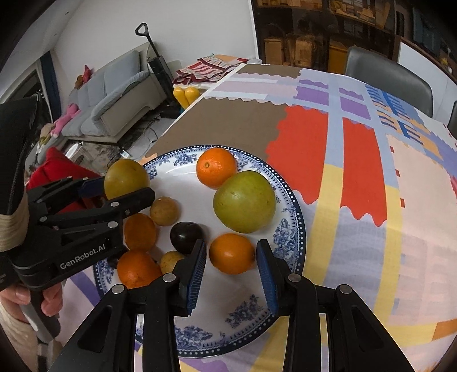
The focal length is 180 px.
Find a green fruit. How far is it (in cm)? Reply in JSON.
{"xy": [245, 200], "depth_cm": 12.0}
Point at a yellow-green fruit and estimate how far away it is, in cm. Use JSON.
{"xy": [126, 176], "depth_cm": 13.6}
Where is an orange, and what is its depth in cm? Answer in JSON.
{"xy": [232, 253], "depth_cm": 10.7}
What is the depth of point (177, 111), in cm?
156.9
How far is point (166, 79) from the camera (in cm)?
135.5
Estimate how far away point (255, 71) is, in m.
0.366
